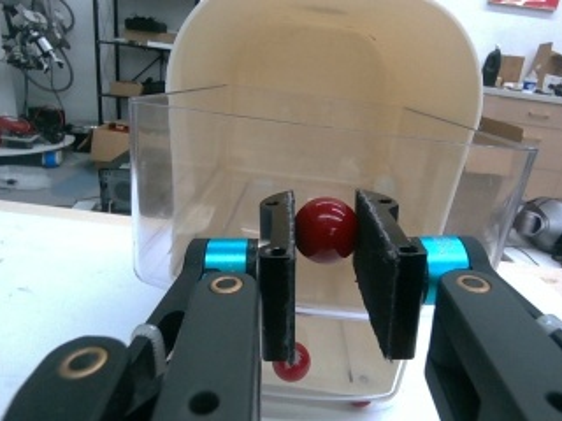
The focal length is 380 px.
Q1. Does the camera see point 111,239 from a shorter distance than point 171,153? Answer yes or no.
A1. no

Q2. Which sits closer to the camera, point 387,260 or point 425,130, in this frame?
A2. point 387,260

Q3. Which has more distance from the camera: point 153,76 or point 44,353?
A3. point 153,76

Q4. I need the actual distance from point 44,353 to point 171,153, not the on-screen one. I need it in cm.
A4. 18.8

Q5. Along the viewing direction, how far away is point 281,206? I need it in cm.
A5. 9.7

